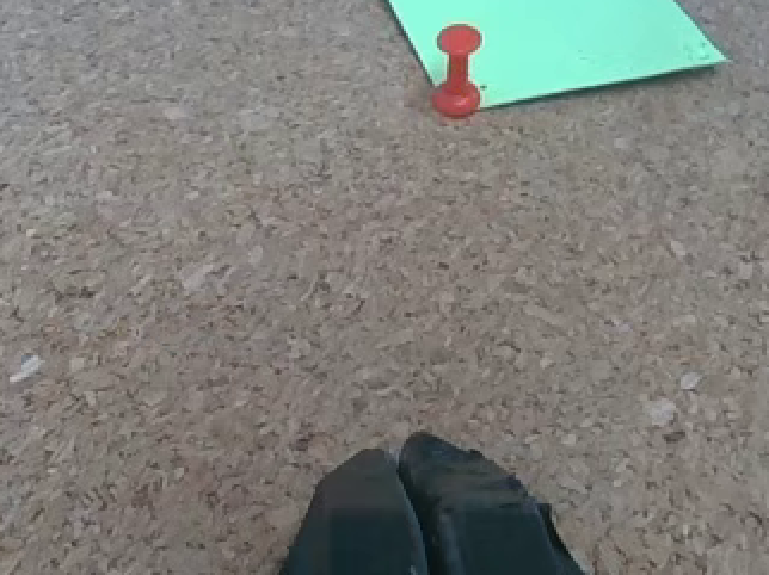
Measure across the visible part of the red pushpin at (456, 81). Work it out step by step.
Physical size ≈ 1.3 cm
Edge pixels: (455, 116), (458, 25)
Size in pixels = √((458 − 455)² + (116 − 25)²) = 91 px
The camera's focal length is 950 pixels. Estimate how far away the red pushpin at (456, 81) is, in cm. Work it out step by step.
Distance = focal length × physical size ÷ size in pixels = 950 × 1.3 ÷ 91 = 13.6 cm
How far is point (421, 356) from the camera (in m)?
0.117
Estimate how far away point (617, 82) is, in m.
0.155
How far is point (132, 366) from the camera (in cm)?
11.4
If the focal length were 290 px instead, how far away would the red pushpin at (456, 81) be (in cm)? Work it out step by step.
Distance = focal length × physical size ÷ size in pixels = 290 × 1.3 ÷ 91 = 4.1 cm
